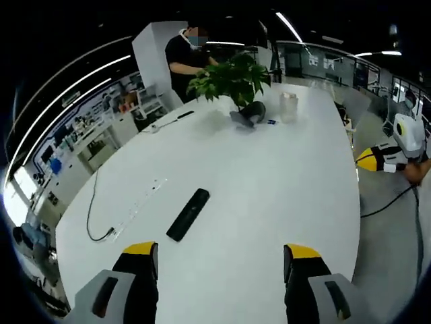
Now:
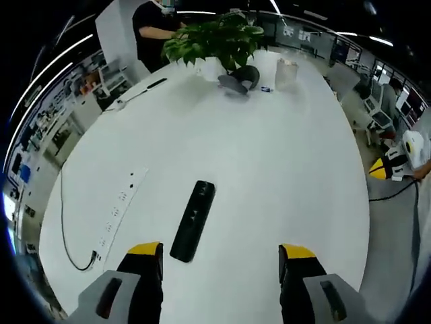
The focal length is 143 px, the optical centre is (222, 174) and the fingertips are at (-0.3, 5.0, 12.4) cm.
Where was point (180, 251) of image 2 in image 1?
[175, 232]
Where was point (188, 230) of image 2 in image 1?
[186, 218]
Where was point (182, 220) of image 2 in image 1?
[182, 212]
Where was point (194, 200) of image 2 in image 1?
[193, 201]
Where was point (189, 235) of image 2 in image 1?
[185, 221]
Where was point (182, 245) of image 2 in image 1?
[178, 227]
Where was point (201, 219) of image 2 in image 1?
[195, 213]
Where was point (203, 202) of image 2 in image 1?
[199, 203]
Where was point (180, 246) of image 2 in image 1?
[176, 228]
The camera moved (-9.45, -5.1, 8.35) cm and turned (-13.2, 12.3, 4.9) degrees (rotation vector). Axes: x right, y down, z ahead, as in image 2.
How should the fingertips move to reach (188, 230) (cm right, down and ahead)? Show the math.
Match in image 1: (186, 218)
Lens distortion: small
Without the rotation = (186, 218) rotated by (13.2, -12.3, -4.9) degrees = (156, 190)
Disparity in y = 190 - 230 = -40 px
Pixels from centre = 190 - 174 = 16 px
Depth = (focal length * move down - pixels from centre * move ahead) / disparity = (143 * (-5.1) - 16 * 8.35) / (-40) = (-729.3 - 133.6) / (-40) = -862.9 / (-40) = 21.6 cm
Right of the camera: about -5.6 cm
Down from the camera: about 9.1 cm
Offset = (right, down, depth) - fingertips = (-5.6, 9.1, 21.6) - (-0.3, 5.0, 12.4) = (-5.3, 4.1, 9.2) cm
Would closing now pinch that exact spot? no
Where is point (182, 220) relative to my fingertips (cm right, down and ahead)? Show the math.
Match in image 1: (182, 212)
Lens distortion: small
Without the rotation = (182, 212) rotated by (13.2, -12.3, -4.9) degrees = (151, 185)
Disparity in y = 185 - 220 = -35 px
Pixels from centre = 185 - 174 = 11 px
Depth = (focal length * move down - pixels from centre * move ahead) / disparity = (143 * (-5.1) - 11 * 8.35) / (-35) = (-729.3 - 91.85) / (-35) = -821.15 / (-35) = 23.5 cm
Right of the camera: about -7.0 cm
Down from the camera: about 8.1 cm
Offset = (right, down, depth) - fingertips = (-7.0, 8.1, 23.5) - (-0.3, 5.0, 12.4) = (-6.7, 3.1, 11.1) cm
Would closing now pinch that exact spot? no
